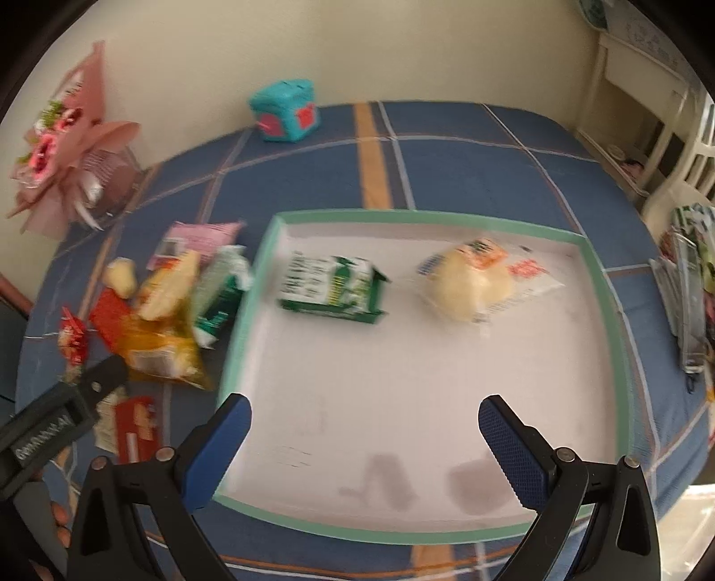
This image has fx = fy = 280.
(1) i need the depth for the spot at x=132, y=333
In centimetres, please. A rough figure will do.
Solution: 18
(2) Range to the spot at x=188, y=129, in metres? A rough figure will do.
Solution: 0.36
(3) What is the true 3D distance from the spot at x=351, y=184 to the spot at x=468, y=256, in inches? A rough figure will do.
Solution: 7
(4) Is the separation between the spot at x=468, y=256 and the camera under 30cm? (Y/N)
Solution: Y.
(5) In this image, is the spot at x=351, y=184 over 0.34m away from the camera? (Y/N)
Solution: N.
